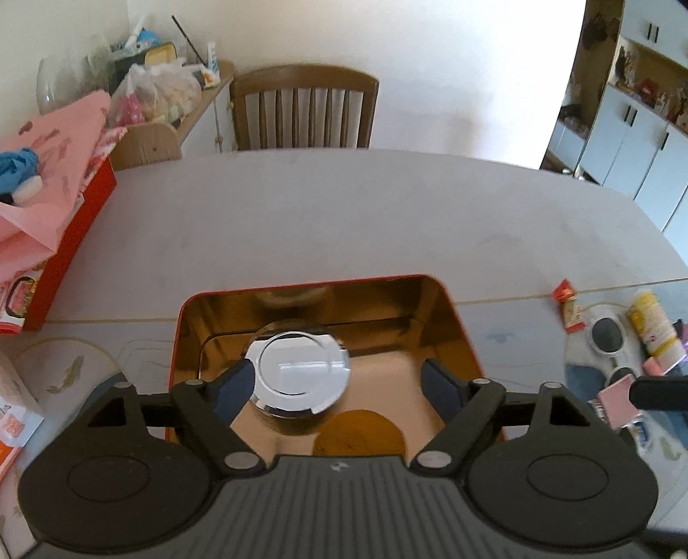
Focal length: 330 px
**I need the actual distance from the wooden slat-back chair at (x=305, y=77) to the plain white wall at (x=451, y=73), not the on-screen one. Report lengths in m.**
0.51 m.

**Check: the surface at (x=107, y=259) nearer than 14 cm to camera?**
No.

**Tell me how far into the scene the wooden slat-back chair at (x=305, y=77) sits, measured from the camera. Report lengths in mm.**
858 mm.

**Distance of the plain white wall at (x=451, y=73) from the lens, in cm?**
94 cm.

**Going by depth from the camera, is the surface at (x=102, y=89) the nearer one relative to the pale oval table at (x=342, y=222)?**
No.

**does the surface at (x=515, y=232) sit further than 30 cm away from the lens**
Yes.

